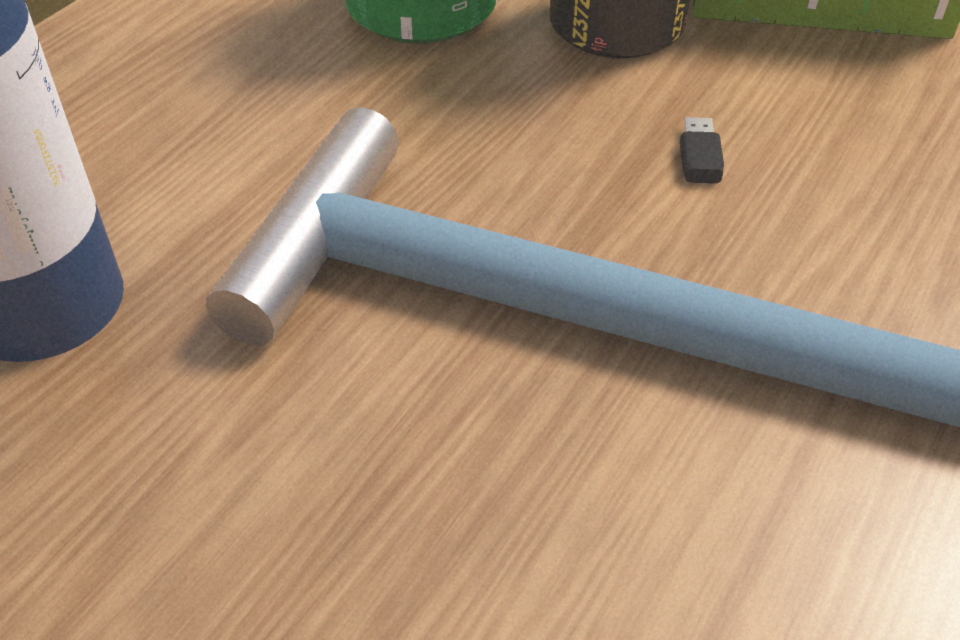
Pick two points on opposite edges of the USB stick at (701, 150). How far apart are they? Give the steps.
True size: about 1.7 cm
Edge pixels: (680, 150), (721, 150)
Size in the image = 721 - 680 = 41 px
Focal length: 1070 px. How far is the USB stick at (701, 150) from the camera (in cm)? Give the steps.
Distance from the camera = focal length * true size / size in the image = 1070 * 1.7 / 41 = 44.4 cm
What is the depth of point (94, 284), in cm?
37.5
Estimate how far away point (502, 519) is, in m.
0.335
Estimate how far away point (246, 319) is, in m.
0.373
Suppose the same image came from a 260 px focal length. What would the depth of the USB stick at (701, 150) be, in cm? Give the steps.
Distance from the camera = focal length * true size / size in the image = 260 * 1.7 / 41 = 10.8 cm
